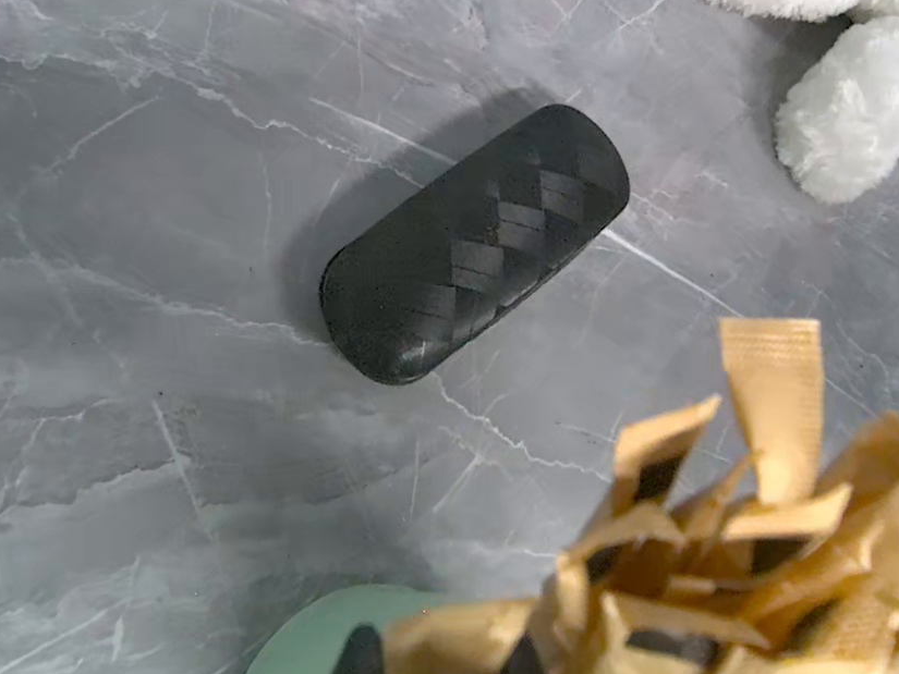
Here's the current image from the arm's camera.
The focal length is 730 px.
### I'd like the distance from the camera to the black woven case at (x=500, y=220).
30 cm

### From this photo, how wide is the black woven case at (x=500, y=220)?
6 cm

